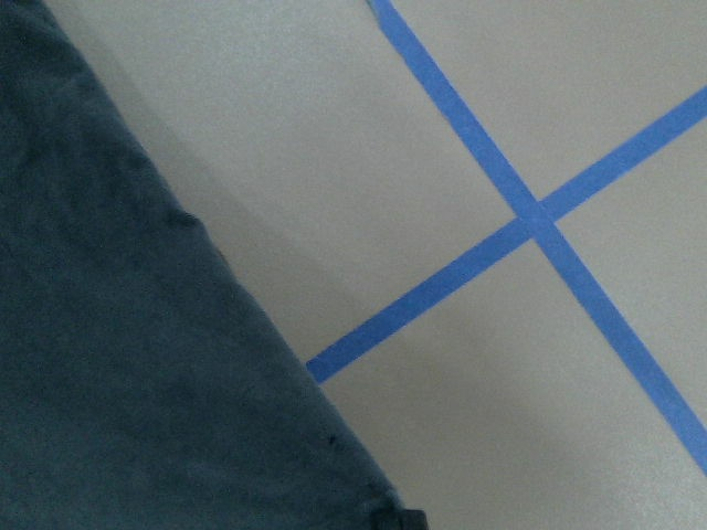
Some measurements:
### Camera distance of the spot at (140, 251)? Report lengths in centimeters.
Looking through the camera, the spot at (140, 251) is about 19.7 centimeters away.

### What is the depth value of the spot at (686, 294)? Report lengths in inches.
The camera sees the spot at (686, 294) at a depth of 7.7 inches.

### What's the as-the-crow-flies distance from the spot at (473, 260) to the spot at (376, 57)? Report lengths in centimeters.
The direct distance between the spot at (473, 260) and the spot at (376, 57) works out to 9.2 centimeters.

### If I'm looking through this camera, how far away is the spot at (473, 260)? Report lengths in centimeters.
In this image, the depth of the spot at (473, 260) is roughly 20.1 centimeters.

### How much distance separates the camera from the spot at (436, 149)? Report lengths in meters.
The spot at (436, 149) appears at a camera distance of 0.206 meters.

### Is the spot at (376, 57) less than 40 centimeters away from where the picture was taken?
yes

